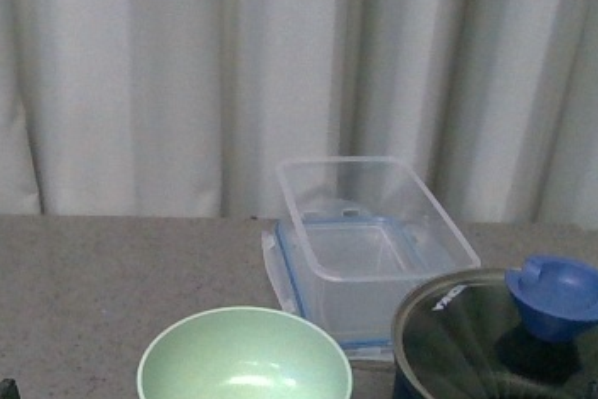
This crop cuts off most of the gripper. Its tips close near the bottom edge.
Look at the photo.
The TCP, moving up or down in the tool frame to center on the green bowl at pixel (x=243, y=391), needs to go 26 centimetres down.
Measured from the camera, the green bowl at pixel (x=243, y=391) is 47 centimetres away.
